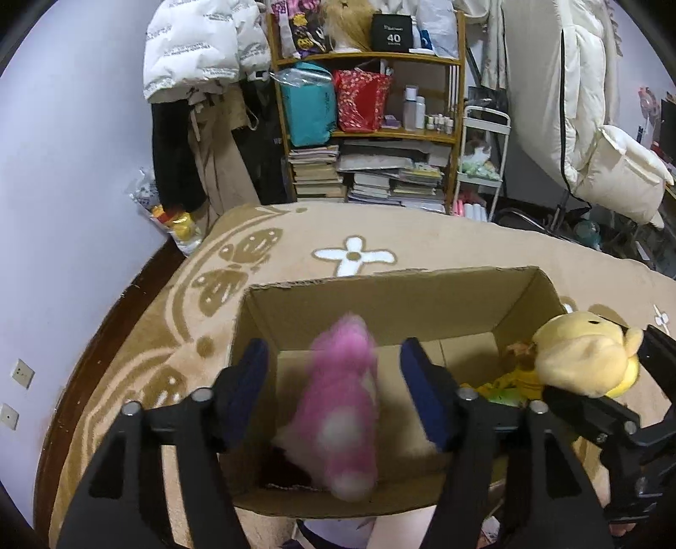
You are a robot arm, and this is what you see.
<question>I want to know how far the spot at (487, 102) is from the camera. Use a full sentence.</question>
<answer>Seen from the camera, the spot at (487, 102) lies at a depth of 650 millimetres.</answer>
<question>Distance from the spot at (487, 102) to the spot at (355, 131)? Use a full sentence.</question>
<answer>The estimated distance from the spot at (487, 102) to the spot at (355, 131) is 519 millimetres.</answer>
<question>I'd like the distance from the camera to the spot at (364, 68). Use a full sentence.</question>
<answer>The camera is separated from the spot at (364, 68) by 719 millimetres.</answer>
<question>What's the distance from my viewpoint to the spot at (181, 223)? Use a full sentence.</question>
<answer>The picture puts the spot at (181, 223) at a depth of 925 millimetres.</answer>
